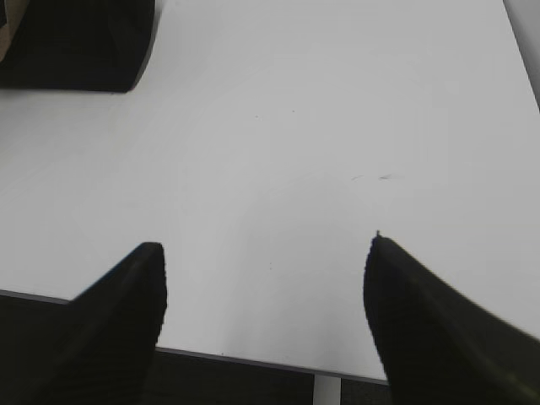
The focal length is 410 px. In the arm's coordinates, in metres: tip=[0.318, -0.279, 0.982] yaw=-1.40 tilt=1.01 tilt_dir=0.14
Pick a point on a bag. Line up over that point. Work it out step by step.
Bag: pixel (75, 42)
Going straight down, the gripper lands at: (249, 384)
Error right in the image ≈ -0.173 m
Error up in the image ≈ 0.301 m
Image right, in the arm's axes = (cos(yaw), sin(yaw)) = (cos(-1.40), sin(-1.40)) = (0.170, -0.985)
Image up, in the arm's axes = (-sin(yaw), cos(yaw)) = (0.985, 0.170)
Move = error right × image right + error up × image up = -0.173 × (0.170, -0.985) + 0.301 × (0.985, 0.170) = (0.267, 0.222) m
Goal = tip + move = (0.318, -0.279) + (0.267, 0.222) = (0.585, -0.057) m
Distance to move = √(0.267² + 0.222²) = 0.347 m
Lined up before moving (within 0.02 m)? 0.347 ≥ 0.02, so no
